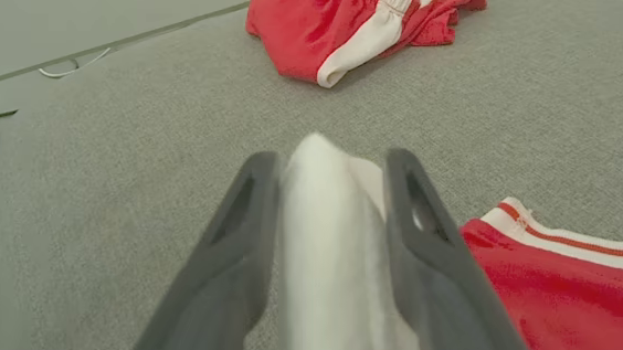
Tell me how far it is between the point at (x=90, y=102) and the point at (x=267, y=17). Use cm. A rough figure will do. About 15 cm, straight-line.
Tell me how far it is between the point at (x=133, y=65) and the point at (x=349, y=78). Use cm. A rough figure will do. About 19 cm, straight-line.
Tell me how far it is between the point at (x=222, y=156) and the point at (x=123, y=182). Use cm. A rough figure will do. About 6 cm, straight-line.
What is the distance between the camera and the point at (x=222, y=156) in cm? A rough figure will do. The point at (x=222, y=156) sits about 33 cm away.
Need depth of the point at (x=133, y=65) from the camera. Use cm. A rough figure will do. Looks like 45 cm.
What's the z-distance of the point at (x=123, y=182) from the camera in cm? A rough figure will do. It's 33 cm away.
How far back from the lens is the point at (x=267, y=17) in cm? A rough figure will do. Around 41 cm.
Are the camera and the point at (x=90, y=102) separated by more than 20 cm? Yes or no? yes
